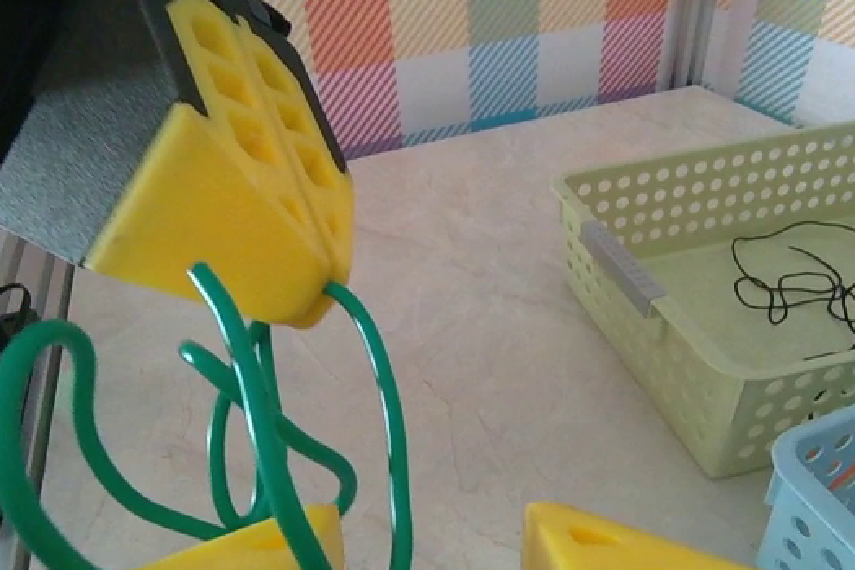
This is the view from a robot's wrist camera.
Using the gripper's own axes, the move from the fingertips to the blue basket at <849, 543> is 5.5 inches to the right, 3.6 inches down and 3.3 inches forward.
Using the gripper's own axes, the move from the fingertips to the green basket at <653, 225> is 6.6 inches to the right, 3.4 inches down and 14.7 inches forward.
